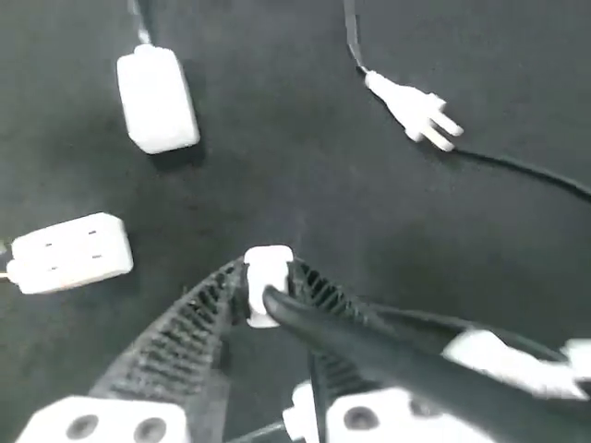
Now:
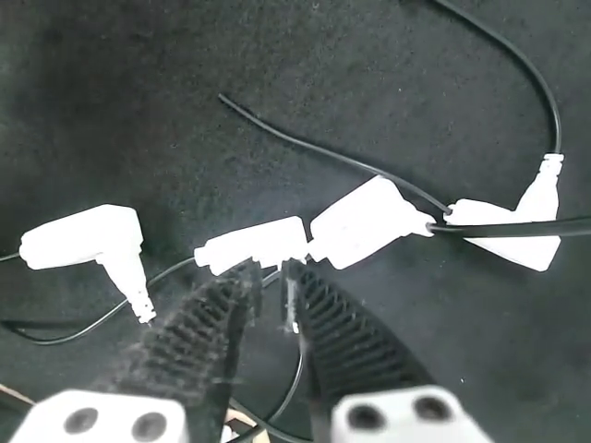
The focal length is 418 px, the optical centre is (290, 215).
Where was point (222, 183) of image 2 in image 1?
[292, 358]
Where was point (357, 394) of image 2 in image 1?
on the gripper
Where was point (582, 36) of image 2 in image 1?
out of view
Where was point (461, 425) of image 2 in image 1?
on the gripper
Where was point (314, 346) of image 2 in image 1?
on the gripper
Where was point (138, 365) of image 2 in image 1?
on the gripper
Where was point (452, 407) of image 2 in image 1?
on the gripper
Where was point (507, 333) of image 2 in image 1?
out of view
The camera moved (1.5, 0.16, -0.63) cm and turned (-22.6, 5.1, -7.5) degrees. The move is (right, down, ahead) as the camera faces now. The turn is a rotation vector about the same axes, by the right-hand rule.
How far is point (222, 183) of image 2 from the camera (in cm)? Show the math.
In image 1: (292, 358)
Lens distortion: small
With the camera's turn undone = (292, 358) rotated by (22.6, -5.1, 7.5) degrees = (248, 185)
Parallax in x = 248 − 222 = 26 px
Pixels from centre = 248 − 290 = -42 px
Depth = (focal length × move right − pixels from centre × move ahead) ÷ parallax = (418 × 1.5 − (-42) × (-0.63)) ÷ 26 = (627 − 26.46) ÷ 26 = 600.54 ÷ 26 = 23.1 cm
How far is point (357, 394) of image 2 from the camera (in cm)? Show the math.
In image 1: it moves with the camera, so can't triangulate
Depth ≈ 8.1 cm
